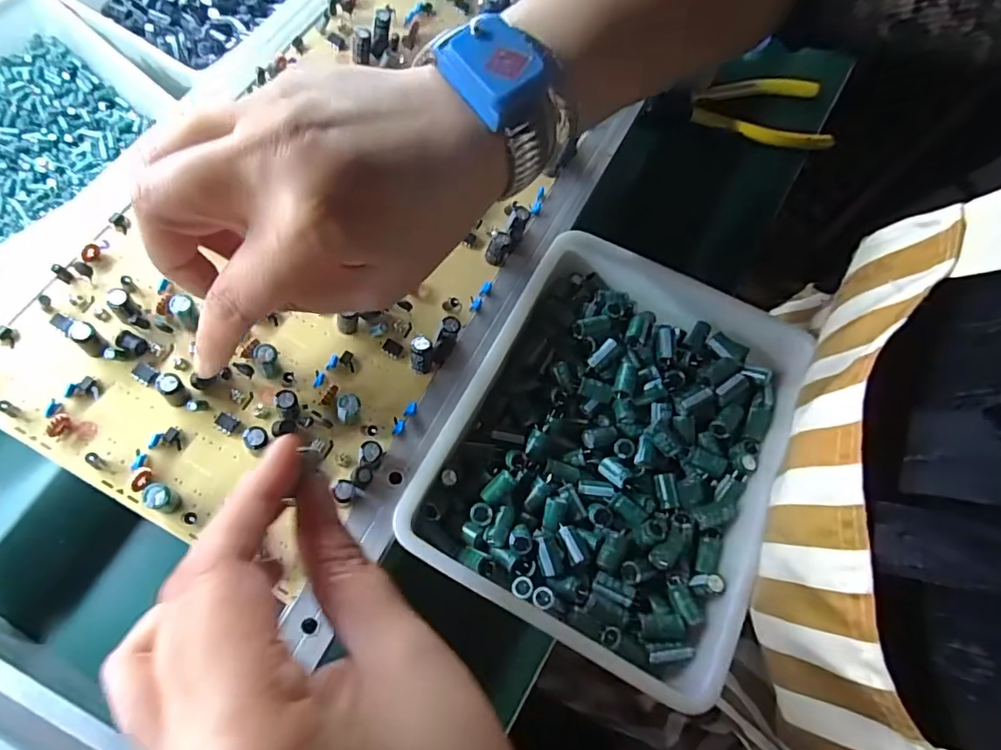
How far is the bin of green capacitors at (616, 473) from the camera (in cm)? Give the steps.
Edges: (731, 295), (538, 629)
Real size ~ 19.2 cm
Size in the image = sqrt((731 - 538)**2 + (629 - 295)**2) = 386 px
Focal length ~ 540 px
Depth = focal length * real size / size in the image = 540 * 19.2 / 386 = 26.9 cm
